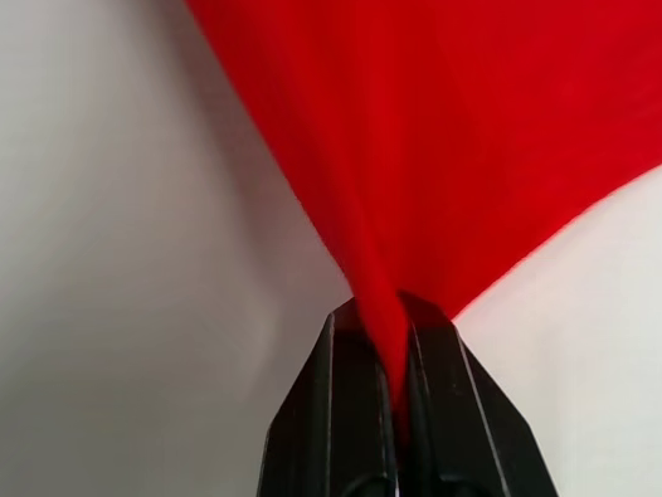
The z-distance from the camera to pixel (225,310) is 9.3 cm.
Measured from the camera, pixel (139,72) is 9.2 cm away.
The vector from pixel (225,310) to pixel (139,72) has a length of 4.6 cm.
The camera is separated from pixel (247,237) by 9.3 cm.
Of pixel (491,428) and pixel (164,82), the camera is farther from pixel (164,82).
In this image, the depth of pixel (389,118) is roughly 9.5 cm.
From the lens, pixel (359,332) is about 6.9 cm away.
